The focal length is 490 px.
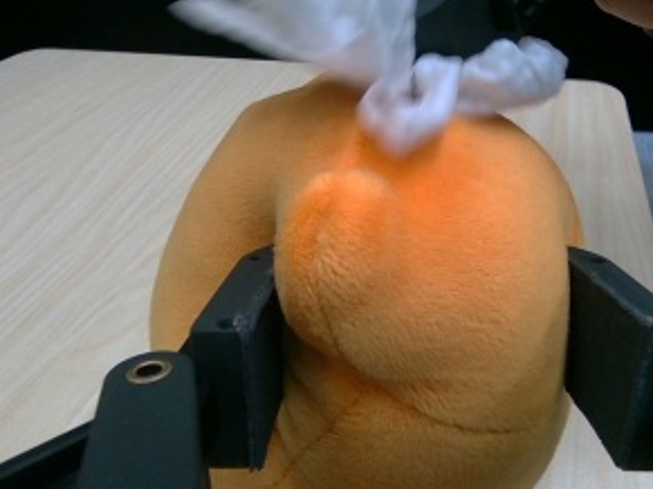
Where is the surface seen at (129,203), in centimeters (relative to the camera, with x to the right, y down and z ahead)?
(-11.9, -2.5, 31.0)

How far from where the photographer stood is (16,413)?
0.670ft

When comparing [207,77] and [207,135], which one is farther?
[207,77]

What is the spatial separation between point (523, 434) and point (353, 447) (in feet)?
0.090

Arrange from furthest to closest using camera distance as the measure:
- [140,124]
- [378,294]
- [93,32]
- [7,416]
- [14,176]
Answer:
[93,32] > [140,124] > [14,176] > [7,416] > [378,294]

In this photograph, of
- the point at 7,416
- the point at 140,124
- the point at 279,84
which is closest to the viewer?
the point at 7,416

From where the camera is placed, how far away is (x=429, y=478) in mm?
74

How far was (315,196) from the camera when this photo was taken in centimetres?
7.6

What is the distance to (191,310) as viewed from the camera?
0.340 feet

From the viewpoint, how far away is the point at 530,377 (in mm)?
73

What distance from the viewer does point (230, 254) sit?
0.099 m

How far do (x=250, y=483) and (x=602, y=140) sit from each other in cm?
32.1

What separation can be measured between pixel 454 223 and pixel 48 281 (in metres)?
0.248

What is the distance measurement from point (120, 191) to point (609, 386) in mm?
307

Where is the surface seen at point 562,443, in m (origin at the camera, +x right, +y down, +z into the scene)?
(0.084, 0.071, 0.165)

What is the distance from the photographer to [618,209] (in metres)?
0.258

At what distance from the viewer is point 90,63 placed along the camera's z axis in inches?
19.94

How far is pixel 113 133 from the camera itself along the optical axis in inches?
15.13

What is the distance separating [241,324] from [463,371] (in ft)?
0.109

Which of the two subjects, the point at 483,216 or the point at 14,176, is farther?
the point at 14,176

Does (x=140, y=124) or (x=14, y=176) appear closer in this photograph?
(x=14, y=176)

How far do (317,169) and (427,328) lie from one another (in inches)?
1.26

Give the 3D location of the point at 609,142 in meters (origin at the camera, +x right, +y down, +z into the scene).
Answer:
(0.191, -0.069, 0.310)
